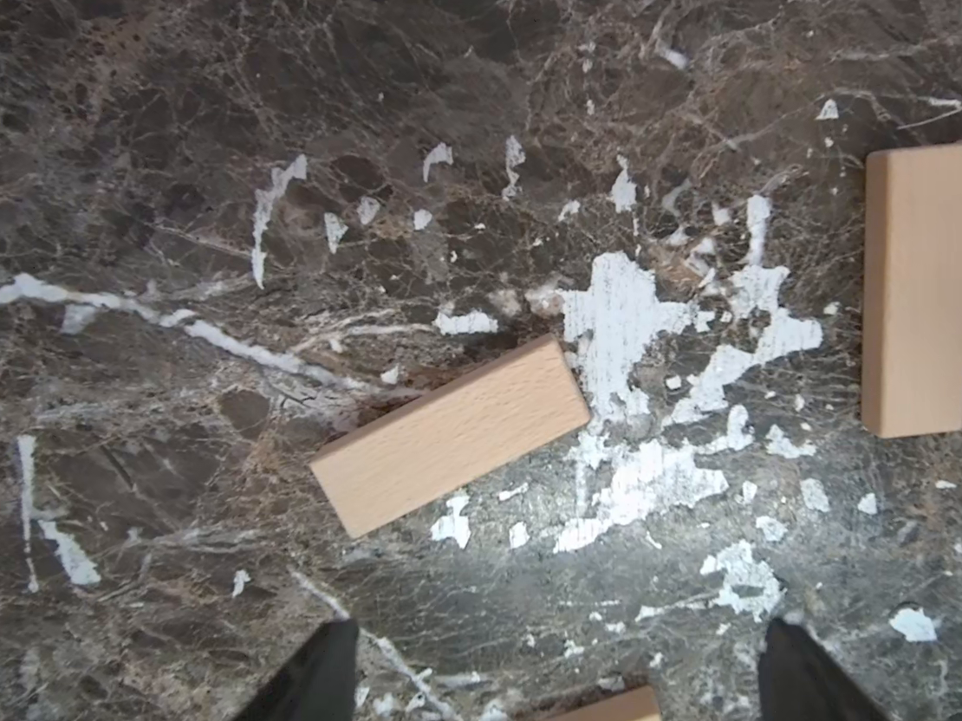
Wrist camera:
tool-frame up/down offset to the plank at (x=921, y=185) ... up: 4.3 cm
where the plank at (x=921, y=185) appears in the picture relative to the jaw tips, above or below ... above
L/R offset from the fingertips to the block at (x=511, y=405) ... left: 1.6 cm
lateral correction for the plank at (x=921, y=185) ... right
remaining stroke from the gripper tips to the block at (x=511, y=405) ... 9.6 cm
